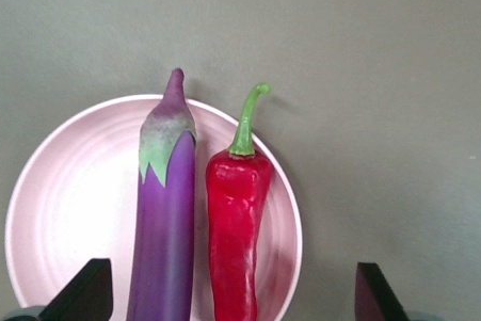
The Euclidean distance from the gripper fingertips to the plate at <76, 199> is 0.179 m.
